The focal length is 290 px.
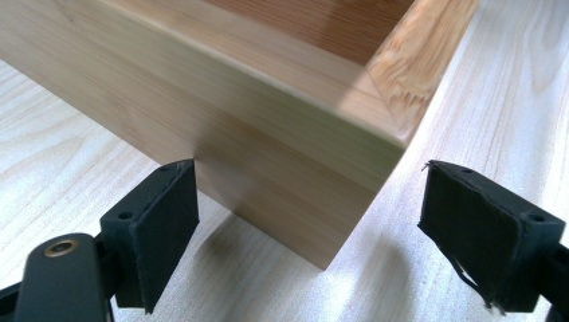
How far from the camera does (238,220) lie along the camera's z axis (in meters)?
0.114

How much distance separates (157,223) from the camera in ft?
0.232

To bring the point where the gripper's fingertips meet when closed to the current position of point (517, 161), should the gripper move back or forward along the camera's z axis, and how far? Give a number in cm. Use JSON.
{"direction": "forward", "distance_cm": 2.1}

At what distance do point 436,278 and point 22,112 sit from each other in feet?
0.648

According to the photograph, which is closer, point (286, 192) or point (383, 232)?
point (286, 192)

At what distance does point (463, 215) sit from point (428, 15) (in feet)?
0.155

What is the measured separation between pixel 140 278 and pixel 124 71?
0.178 ft

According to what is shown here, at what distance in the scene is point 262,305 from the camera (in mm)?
98

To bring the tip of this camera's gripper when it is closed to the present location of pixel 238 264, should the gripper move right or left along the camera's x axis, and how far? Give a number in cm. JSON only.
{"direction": "left", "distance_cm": 2.6}

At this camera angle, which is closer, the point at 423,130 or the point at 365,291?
the point at 365,291

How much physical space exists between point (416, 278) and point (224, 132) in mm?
86

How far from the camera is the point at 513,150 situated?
138 millimetres

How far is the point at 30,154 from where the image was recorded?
0.418ft

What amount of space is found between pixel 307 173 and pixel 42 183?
120mm

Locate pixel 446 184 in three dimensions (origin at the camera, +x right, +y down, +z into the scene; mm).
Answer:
(42, 6, 75)

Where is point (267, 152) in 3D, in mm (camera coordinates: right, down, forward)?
(-4, -2, 67)

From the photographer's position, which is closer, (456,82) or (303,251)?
(303,251)

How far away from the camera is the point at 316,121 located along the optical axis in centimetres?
5.0

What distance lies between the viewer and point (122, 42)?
68 millimetres

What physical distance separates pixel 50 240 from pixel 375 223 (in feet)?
0.335

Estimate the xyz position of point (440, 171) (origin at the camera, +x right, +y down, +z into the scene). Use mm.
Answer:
(41, 3, 77)

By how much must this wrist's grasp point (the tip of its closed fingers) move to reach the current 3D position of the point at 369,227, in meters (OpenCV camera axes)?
(0.024, 0.019, 0.001)

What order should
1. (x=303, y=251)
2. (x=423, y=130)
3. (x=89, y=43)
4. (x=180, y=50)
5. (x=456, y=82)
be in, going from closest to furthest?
(x=180, y=50) → (x=89, y=43) → (x=303, y=251) → (x=423, y=130) → (x=456, y=82)

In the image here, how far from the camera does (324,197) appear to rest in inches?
2.63

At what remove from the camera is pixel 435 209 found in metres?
0.081

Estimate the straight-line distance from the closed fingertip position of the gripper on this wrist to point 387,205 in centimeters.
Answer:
3.5

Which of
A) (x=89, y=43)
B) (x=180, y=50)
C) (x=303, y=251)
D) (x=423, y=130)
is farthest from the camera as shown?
(x=423, y=130)
